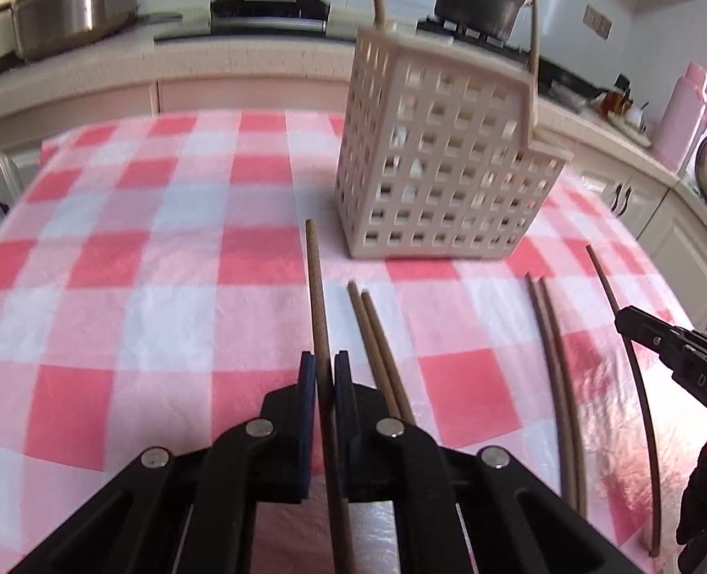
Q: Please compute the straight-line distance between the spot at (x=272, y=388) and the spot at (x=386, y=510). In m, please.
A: 0.083
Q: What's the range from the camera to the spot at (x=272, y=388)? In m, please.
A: 0.163
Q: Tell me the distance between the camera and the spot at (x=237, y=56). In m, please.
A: 0.314
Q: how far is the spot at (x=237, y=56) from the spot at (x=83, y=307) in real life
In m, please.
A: 0.325
